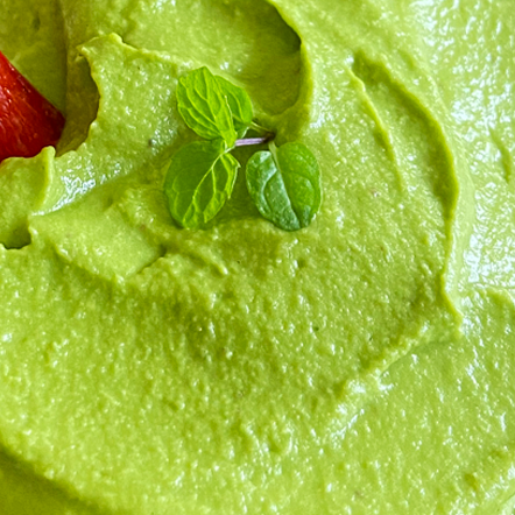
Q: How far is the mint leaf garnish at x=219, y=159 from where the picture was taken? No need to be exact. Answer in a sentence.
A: The mint leaf garnish at x=219, y=159 has a depth from the camera of 17 cm.
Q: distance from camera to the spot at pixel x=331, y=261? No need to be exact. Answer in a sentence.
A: In this image, the depth of the spot at pixel x=331, y=261 is roughly 17 cm.
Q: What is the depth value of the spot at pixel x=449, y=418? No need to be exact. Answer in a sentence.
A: The depth of the spot at pixel x=449, y=418 is 17 cm.
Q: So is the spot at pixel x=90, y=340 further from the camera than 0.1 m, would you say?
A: Yes.
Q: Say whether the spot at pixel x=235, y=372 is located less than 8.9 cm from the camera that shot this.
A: No.
